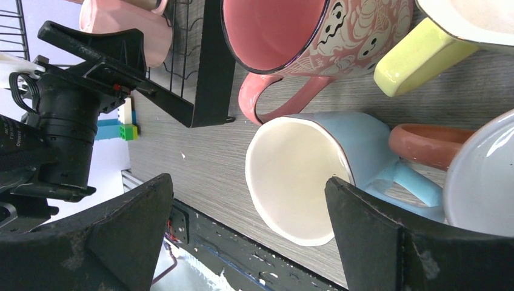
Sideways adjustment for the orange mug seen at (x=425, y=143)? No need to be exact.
It's 9 cm to the right.

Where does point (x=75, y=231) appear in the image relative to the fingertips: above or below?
In the image, point (x=75, y=231) is below the fingertips.

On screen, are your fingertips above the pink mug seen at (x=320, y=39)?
No.

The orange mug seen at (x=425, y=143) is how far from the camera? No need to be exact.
The depth is 13 cm.

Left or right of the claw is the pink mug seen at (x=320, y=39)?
Confirmed: right.

